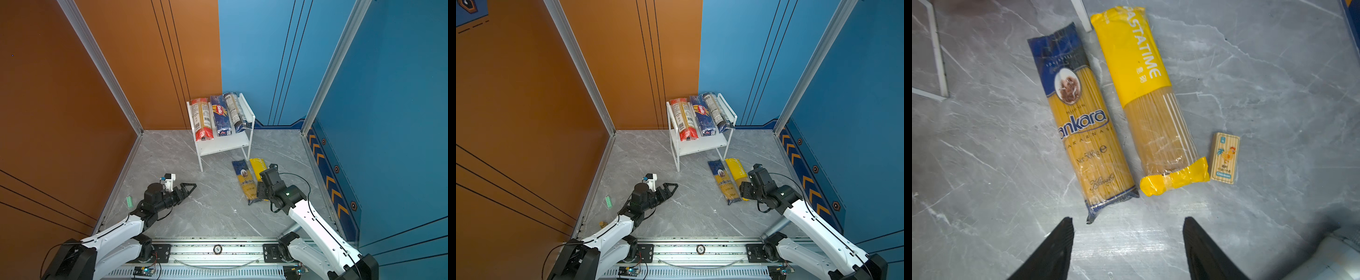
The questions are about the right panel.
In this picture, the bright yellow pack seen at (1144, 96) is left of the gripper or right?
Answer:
Right
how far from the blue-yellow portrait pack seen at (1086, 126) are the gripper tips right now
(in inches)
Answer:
6.0 in
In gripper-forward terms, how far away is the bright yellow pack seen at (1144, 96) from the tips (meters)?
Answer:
0.149 m
